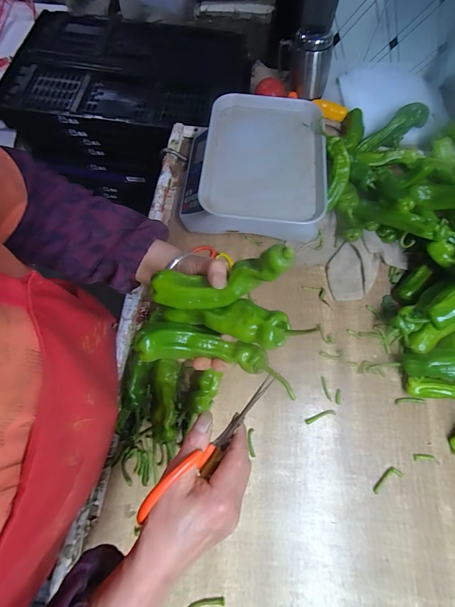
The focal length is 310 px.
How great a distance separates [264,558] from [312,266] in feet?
1.46

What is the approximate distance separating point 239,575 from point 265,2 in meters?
1.73

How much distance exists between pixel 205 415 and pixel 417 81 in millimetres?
935

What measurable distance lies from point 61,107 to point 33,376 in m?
0.78

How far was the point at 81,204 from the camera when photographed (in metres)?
0.35

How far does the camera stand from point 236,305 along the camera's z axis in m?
0.31

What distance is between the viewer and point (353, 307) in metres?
0.56

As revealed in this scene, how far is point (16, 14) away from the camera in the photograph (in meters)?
0.94

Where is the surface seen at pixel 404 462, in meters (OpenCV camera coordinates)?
(0.273, 0.234, 0.502)

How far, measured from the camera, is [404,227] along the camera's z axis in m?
0.52

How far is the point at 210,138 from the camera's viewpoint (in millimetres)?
548

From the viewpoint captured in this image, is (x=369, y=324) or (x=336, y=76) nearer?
(x=369, y=324)

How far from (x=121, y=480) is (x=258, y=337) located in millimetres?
349

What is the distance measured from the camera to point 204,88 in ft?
2.42

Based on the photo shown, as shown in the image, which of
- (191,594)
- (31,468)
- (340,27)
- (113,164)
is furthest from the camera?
(113,164)

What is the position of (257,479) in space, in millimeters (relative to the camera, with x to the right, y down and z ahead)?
(47, 249, 494)

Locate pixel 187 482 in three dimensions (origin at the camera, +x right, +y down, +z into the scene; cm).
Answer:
(-3.3, 14.9, 29.4)

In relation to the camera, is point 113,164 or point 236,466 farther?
point 113,164

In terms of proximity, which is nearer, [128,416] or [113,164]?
[128,416]

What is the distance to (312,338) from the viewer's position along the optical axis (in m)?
0.55

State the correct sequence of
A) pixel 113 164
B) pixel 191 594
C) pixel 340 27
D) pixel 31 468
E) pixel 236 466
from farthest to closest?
pixel 113 164, pixel 340 27, pixel 191 594, pixel 236 466, pixel 31 468

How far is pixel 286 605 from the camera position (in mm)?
459

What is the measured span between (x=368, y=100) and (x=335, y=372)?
0.73 m
